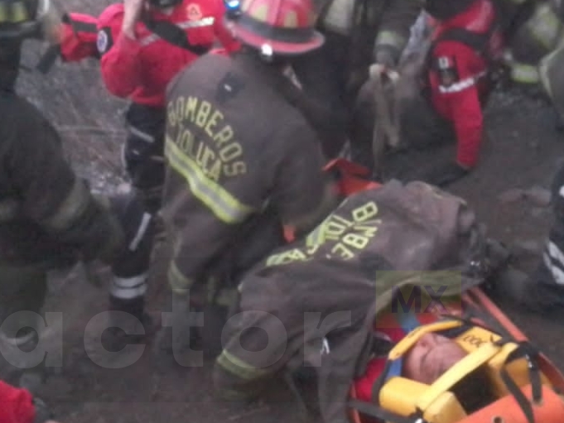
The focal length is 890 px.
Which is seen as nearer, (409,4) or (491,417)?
(491,417)

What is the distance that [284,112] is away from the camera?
348 cm

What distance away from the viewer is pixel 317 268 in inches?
135

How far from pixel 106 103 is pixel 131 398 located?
2.71 meters

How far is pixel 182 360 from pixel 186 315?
0.21 meters

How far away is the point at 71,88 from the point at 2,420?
178 inches

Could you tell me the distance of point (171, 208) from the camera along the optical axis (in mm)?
3764

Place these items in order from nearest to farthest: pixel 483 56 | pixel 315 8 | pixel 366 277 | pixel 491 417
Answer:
1. pixel 491 417
2. pixel 366 277
3. pixel 315 8
4. pixel 483 56

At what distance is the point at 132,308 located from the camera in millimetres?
4208

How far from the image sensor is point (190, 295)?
394cm

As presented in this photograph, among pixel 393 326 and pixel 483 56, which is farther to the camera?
pixel 483 56

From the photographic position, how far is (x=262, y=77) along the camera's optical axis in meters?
3.54

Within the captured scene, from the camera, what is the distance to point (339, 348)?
3276 millimetres

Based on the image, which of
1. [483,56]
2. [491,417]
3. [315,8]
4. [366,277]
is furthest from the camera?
[483,56]

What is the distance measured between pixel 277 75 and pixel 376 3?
133 cm

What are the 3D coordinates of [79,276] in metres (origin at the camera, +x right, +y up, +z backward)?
(-1.10, -0.35, -4.87)

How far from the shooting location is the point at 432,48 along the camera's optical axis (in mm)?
5115

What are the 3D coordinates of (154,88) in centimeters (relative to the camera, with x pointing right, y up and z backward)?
(-65, 63, -452)

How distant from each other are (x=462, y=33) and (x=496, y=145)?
864 millimetres

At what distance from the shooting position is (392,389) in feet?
9.87

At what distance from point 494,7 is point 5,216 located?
10.2 ft

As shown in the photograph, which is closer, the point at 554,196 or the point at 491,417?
the point at 491,417

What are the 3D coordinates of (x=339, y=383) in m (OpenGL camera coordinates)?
(0.21, -0.62, -3.21)
